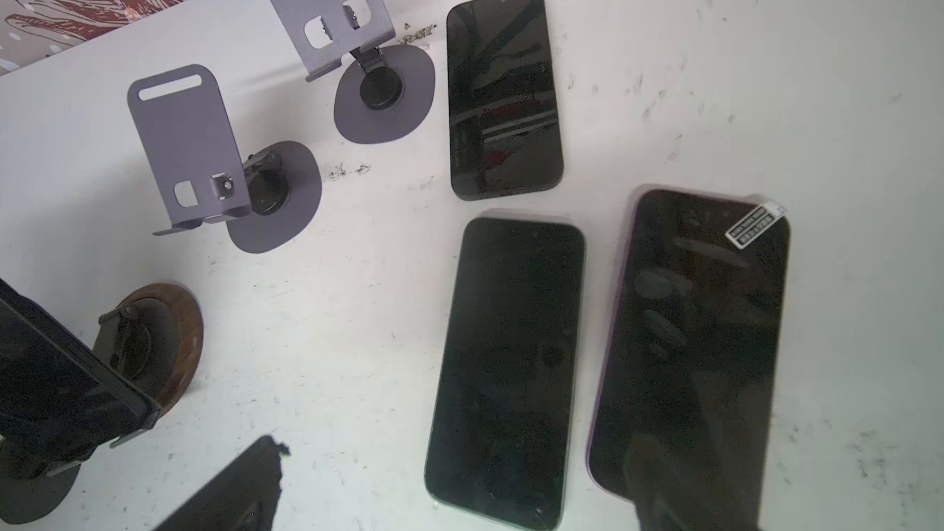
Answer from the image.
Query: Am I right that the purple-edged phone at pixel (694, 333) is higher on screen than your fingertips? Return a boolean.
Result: True
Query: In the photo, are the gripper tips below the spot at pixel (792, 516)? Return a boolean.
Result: False
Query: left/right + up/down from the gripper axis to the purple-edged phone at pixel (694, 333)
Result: Right: 11.9 centimeters, then down: 2.7 centimeters
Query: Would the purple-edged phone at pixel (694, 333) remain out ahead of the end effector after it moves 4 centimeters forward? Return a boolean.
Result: True
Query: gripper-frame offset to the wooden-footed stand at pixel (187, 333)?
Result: Left: 18.5 centimeters, then down: 7.2 centimeters, then forward: 13.7 centimeters
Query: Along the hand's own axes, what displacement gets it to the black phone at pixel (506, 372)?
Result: Right: 2.8 centimeters, then down: 5.4 centimeters, then forward: 8.2 centimeters
